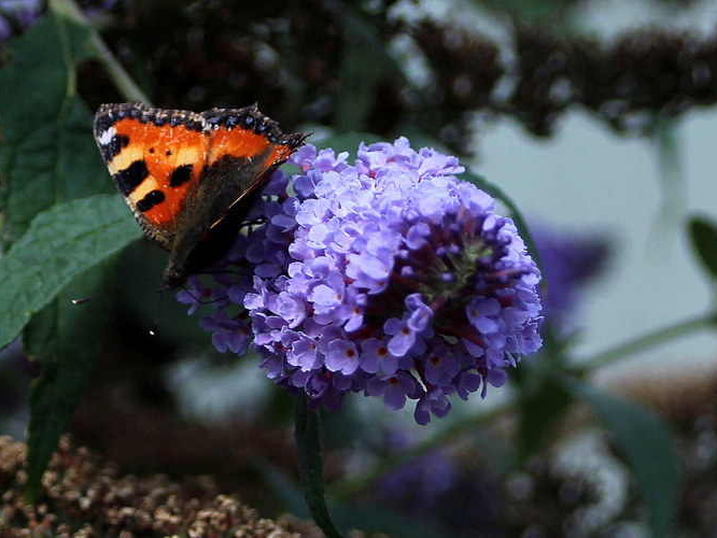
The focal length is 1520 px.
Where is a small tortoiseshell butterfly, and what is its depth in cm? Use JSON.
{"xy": [188, 175], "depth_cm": 29.8}
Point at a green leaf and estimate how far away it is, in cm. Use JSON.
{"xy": [62, 365], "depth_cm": 30.8}
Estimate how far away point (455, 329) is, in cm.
27.7
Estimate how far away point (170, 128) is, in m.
0.302
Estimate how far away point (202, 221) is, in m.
0.290
